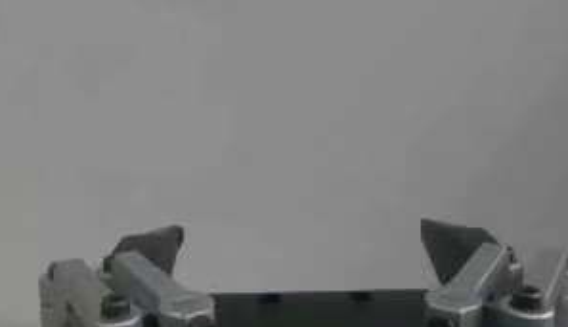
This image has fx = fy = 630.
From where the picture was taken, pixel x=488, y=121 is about 45 centimeters away.
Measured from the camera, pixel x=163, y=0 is 42 centimeters away.
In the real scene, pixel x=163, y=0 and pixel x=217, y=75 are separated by 6 centimeters, point to point.
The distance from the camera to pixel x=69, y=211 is 47 centimeters.
